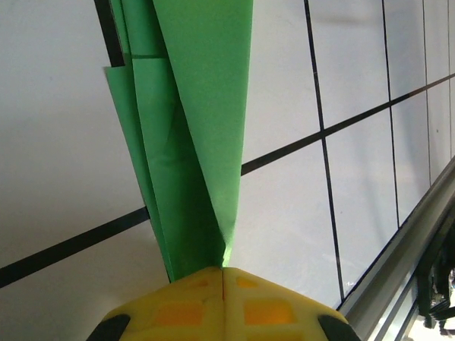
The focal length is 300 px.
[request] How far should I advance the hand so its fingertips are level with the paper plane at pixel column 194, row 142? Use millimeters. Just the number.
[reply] 14
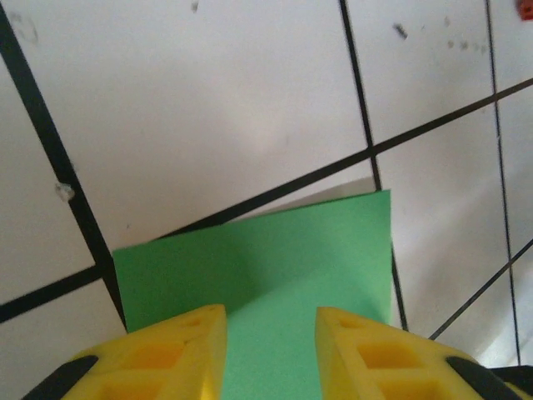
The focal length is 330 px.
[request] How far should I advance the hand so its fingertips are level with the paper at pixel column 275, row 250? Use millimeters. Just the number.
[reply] 20
